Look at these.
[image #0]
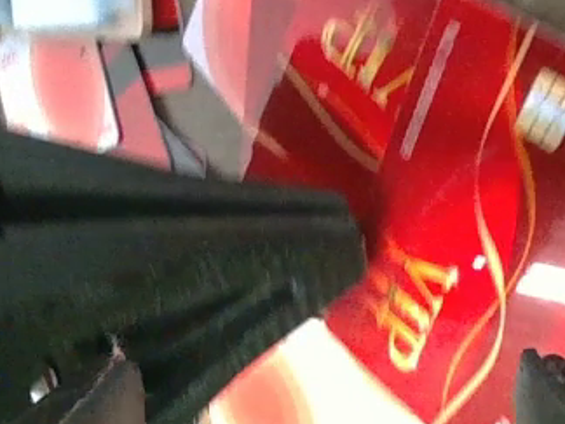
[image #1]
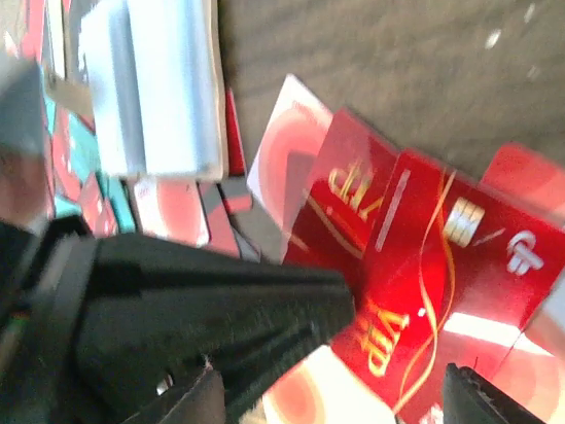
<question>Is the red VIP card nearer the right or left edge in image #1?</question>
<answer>right</answer>
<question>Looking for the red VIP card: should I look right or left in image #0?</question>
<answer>right</answer>
